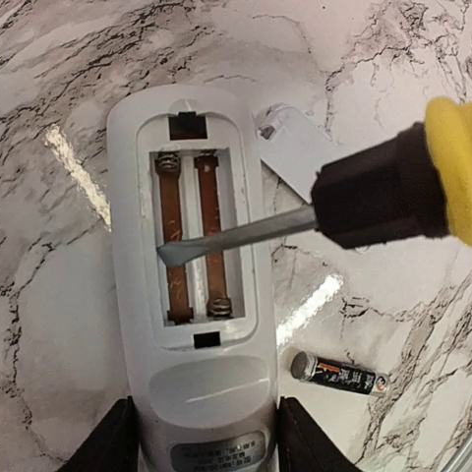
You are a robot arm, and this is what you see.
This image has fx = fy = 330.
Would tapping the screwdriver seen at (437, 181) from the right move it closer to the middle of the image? yes
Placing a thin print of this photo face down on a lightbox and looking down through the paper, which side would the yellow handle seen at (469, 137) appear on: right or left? left
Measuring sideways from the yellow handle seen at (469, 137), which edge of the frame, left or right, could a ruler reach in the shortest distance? right
